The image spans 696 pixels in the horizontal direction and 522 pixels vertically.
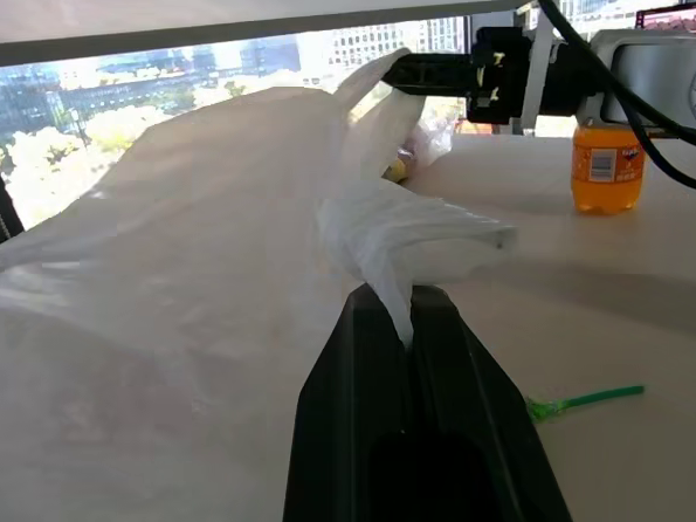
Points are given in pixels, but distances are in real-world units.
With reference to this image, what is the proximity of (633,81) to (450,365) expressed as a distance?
0.269 metres

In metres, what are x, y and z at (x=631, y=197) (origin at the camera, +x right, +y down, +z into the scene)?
(0.266, -0.060, 0.433)

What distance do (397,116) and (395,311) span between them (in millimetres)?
245

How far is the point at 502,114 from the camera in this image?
290 millimetres

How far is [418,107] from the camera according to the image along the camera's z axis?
0.300 meters

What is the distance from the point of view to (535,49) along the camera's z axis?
270 millimetres

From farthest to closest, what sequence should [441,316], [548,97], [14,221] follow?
[14,221]
[548,97]
[441,316]

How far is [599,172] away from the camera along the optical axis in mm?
430

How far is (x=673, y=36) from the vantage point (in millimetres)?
246

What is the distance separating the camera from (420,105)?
0.982ft

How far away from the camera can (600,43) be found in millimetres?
265

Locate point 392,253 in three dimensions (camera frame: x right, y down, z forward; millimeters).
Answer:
(8, -1, 84)

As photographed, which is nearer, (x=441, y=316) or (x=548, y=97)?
(x=441, y=316)

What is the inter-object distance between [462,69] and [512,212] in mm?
215

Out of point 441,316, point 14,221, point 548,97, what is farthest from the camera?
point 14,221

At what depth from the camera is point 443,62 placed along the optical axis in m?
0.293

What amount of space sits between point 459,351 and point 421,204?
0.045 m

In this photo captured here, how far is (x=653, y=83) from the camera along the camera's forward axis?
251mm

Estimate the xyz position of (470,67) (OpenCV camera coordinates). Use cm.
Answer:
(7.7, -12.1, 28.7)

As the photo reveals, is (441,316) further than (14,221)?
No
